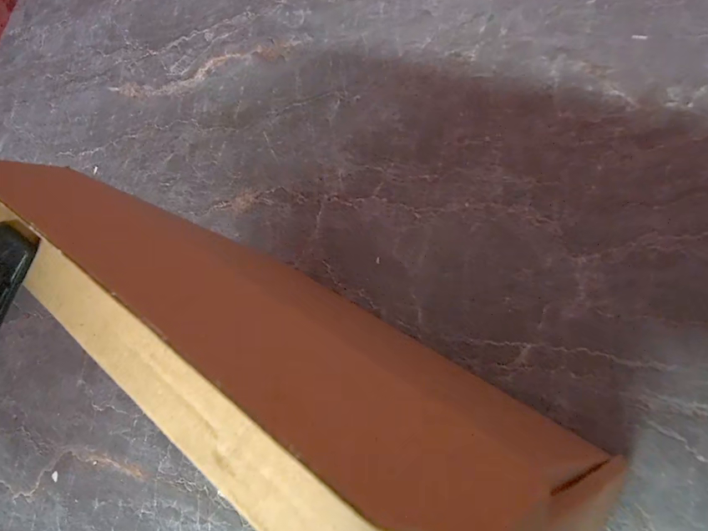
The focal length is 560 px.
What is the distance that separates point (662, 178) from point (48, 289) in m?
0.252

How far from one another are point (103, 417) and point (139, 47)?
10.66 inches

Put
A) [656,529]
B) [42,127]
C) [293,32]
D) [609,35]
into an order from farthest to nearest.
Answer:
1. [42,127]
2. [293,32]
3. [609,35]
4. [656,529]

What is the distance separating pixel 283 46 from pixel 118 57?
171 mm

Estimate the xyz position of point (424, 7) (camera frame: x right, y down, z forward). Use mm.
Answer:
(41, -140, 331)

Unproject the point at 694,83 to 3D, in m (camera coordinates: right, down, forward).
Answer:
(0.151, -0.075, 0.250)

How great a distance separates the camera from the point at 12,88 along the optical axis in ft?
1.757

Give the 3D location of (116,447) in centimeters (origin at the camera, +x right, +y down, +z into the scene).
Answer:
(-15.1, 10.8, 35.8)

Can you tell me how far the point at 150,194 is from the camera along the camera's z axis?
40.4 cm

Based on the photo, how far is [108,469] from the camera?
356 millimetres

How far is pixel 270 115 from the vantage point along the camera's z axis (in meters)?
0.368

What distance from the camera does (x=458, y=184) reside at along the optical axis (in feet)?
0.959

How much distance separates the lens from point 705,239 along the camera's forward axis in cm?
23.2

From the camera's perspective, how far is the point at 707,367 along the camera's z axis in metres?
0.221

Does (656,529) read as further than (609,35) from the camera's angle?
No

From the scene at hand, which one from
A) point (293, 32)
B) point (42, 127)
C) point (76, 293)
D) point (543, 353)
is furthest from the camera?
point (42, 127)

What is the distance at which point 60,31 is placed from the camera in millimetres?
520

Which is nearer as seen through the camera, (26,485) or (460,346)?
(460,346)

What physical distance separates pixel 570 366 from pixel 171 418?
172mm

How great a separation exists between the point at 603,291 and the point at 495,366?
5.7 cm

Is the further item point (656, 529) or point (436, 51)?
point (436, 51)

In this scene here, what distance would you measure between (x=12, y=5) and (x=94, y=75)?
259mm

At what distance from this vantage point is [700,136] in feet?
0.798
